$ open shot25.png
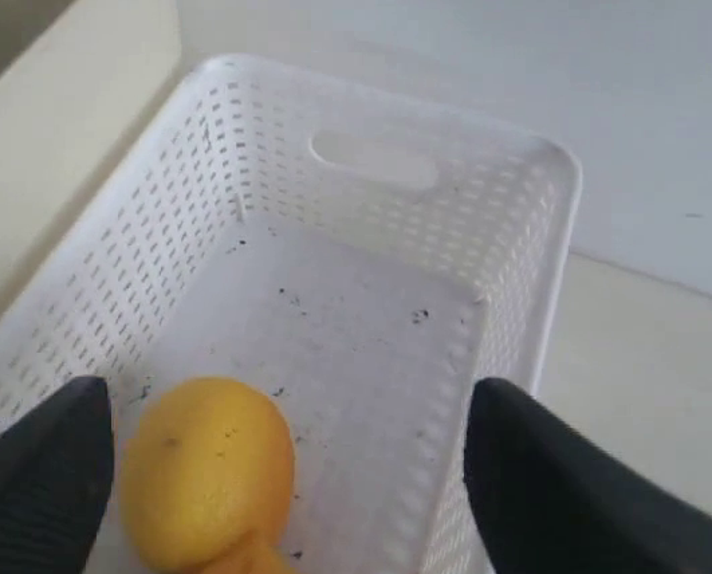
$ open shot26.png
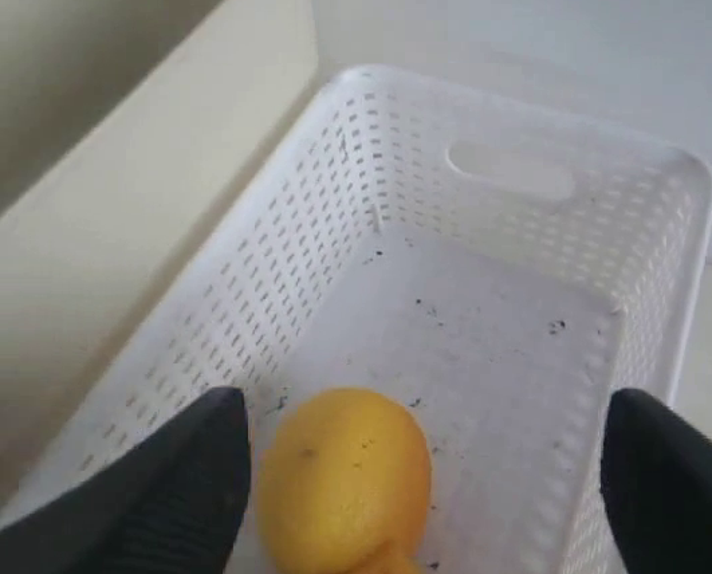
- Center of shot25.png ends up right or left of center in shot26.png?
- Right.
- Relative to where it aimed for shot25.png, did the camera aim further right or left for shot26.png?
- Left.
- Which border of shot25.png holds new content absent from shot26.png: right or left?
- Right.
